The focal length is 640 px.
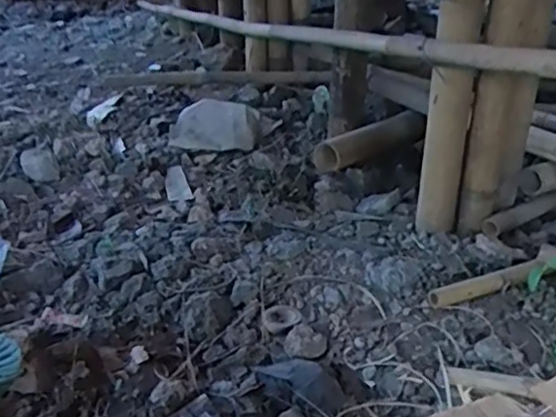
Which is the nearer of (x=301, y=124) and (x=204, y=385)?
(x=204, y=385)

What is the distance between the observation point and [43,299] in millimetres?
1194

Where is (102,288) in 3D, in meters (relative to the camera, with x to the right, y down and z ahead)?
(-0.333, 0.152, 1.208)

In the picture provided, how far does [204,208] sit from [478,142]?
62.2 centimetres

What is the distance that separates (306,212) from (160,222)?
0.337m

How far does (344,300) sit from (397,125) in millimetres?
708

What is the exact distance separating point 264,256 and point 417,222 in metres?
0.365

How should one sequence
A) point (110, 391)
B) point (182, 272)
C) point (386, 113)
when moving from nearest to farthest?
point (110, 391), point (182, 272), point (386, 113)

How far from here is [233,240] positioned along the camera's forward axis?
4.536 feet

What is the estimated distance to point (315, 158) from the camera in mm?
1674

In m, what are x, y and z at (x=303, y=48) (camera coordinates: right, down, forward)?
(0.081, -0.519, 2.086)

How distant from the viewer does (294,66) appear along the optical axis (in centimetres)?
213.3

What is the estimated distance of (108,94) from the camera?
2.192 m

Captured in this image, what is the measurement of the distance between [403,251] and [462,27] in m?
0.455

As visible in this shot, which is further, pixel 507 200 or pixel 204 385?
pixel 507 200

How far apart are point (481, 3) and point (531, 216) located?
0.528 metres

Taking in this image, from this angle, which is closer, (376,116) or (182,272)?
(182,272)

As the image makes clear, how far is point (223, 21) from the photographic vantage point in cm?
224.7

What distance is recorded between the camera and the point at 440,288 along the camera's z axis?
121.2 cm

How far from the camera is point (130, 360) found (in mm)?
1073

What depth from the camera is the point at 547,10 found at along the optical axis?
1.242 meters

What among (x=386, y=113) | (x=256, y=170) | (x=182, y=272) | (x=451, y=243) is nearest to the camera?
(x=182, y=272)

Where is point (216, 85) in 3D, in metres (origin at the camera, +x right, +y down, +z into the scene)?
(-0.206, -0.412, 2.157)
